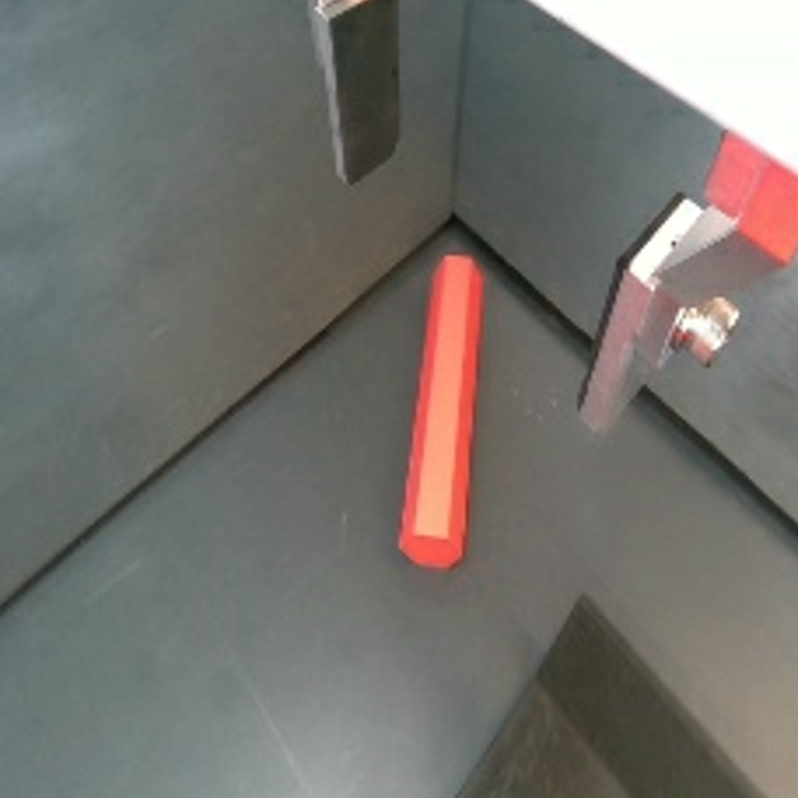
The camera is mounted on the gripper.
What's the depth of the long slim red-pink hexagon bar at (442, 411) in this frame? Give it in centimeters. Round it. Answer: 31 centimeters
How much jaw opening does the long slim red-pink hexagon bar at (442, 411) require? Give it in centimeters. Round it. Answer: 3 centimeters
